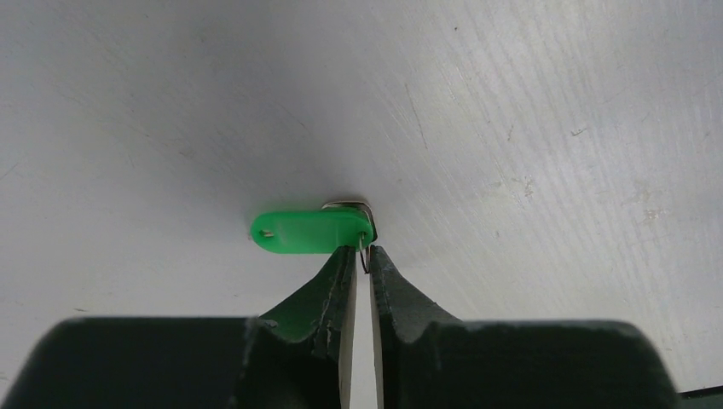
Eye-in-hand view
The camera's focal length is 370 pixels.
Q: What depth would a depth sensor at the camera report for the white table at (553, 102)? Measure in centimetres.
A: 11.0cm
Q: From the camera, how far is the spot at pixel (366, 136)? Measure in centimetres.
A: 12.1cm
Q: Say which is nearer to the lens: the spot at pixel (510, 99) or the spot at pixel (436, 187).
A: the spot at pixel (510, 99)
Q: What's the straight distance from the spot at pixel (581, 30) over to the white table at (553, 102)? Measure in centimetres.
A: 2.1cm
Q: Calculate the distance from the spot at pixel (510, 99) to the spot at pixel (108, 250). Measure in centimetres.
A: 17.8cm
